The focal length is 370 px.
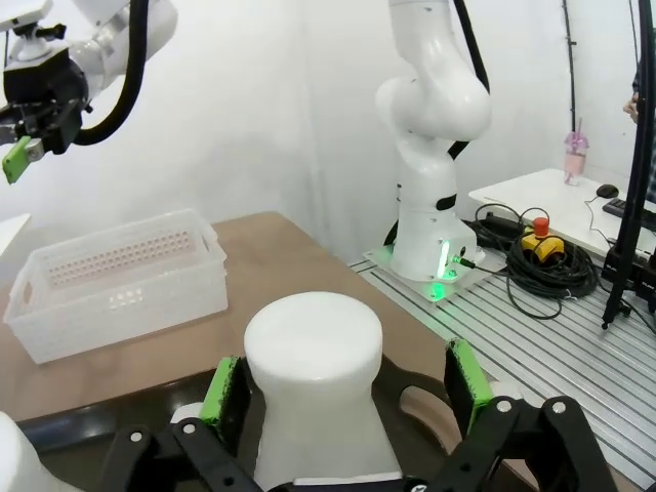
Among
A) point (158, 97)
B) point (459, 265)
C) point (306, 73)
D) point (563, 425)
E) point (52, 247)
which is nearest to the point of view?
point (563, 425)

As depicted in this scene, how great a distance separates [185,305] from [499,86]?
6.709 ft

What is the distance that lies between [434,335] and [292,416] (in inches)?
11.79

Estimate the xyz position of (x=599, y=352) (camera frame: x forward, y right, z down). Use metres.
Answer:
(0.529, 0.493, 0.183)

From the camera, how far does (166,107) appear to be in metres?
1.068

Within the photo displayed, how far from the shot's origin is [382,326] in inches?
15.91

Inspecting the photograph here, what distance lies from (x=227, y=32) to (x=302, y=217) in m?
0.789

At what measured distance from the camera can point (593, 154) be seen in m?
2.277

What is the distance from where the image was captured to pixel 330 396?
0.108 metres

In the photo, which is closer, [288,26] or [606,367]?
[606,367]

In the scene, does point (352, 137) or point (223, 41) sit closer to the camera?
point (223, 41)

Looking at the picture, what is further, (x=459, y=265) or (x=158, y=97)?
(x=158, y=97)

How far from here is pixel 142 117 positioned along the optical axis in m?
1.038

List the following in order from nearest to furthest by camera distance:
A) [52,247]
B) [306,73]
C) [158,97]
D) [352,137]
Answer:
[52,247] < [158,97] < [306,73] < [352,137]

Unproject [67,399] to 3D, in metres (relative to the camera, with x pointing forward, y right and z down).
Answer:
(0.290, -0.262, 0.150)

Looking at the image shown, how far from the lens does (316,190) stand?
4.954ft

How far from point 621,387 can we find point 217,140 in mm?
1302

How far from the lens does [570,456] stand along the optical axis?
2.61 inches

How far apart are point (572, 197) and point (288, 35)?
3.967ft

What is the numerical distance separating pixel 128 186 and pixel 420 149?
3.005ft

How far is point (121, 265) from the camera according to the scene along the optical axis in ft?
1.728

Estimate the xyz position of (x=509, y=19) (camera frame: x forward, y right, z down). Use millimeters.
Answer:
(1664, 1053, -1328)

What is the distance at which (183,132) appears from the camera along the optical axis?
44.65 inches
